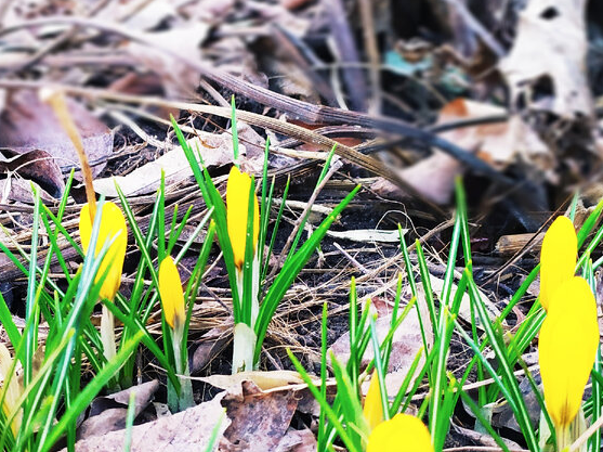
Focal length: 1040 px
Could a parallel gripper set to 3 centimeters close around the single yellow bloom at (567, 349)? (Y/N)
Y
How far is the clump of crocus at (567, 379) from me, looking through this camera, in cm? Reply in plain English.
By my estimate, the clump of crocus at (567, 379) is 25.9 centimeters from the camera.
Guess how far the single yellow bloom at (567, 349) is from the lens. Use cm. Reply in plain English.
The depth of the single yellow bloom at (567, 349) is 25.4 centimeters.
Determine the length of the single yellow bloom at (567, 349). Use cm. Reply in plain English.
The real-world length of the single yellow bloom at (567, 349) comes to approximately 3.7 centimeters.
